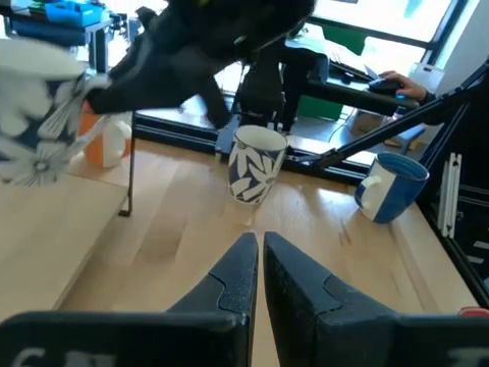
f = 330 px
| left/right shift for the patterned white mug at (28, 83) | Left by 150 mm. |
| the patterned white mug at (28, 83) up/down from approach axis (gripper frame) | Up by 46 mm. |
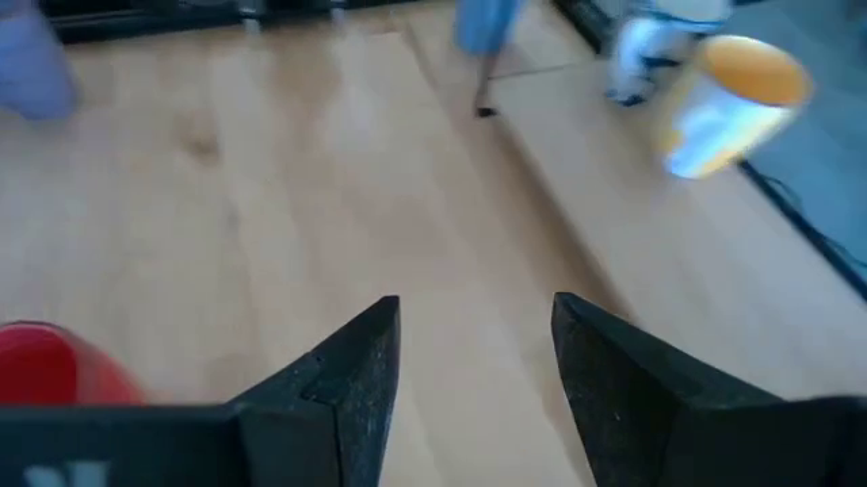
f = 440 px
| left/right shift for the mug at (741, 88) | Right by 247 mm. |
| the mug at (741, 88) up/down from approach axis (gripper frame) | Up by 49 mm. |
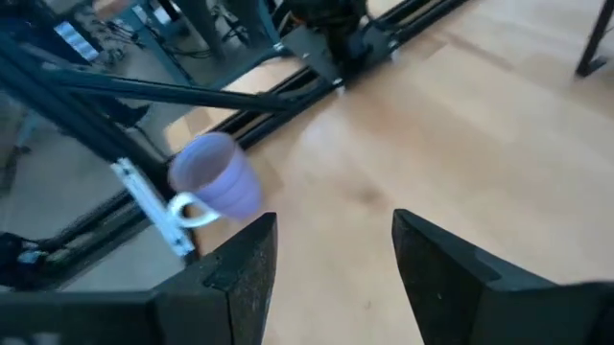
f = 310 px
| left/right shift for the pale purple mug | Left by 119 mm. |
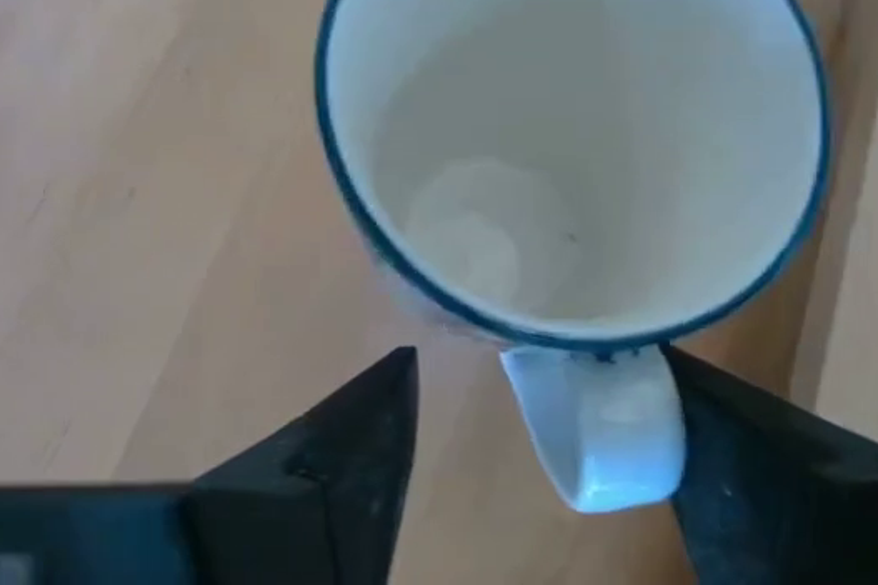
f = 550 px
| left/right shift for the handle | Right by 10 mm. |
